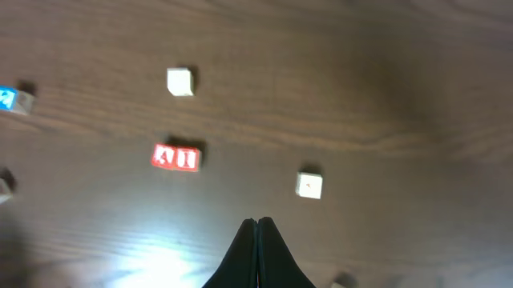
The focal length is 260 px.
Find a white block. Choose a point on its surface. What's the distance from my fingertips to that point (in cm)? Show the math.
Where the fingertips would meet: pixel (253, 238), depth ≈ 9.5 cm
White block: pixel (309, 189), depth ≈ 37.0 cm
Forward = object depth - fingertip depth = 37.0 - 9.5 = 27.5 cm
Right of the fingertips ≈ 7.8 cm
Down from the fingertips ≈ 3.1 cm
Total distance = √(forward² + right² + down²) = √(27.5² + 7.8² + 3.1²) = 28.8 cm
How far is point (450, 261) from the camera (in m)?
0.399
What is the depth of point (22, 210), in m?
0.377
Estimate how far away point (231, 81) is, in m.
0.409
